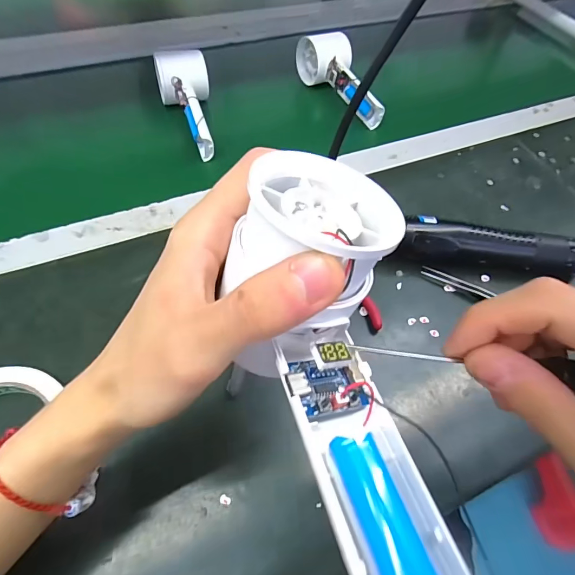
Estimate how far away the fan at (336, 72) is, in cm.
50.5
